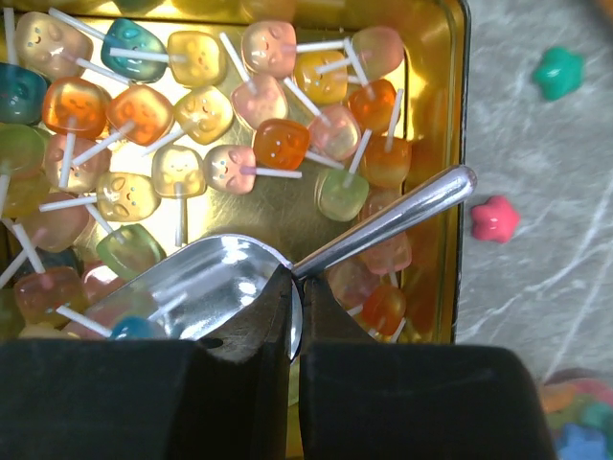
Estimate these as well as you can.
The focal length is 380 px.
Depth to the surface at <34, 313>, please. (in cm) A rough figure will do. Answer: 14 cm
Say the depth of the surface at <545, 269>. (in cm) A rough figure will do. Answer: 20 cm
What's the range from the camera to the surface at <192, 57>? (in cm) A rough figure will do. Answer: 14 cm
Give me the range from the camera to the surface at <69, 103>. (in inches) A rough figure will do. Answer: 5 in
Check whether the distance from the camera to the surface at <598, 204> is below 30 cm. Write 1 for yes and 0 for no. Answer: 1
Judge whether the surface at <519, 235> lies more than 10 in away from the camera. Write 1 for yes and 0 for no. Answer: 0
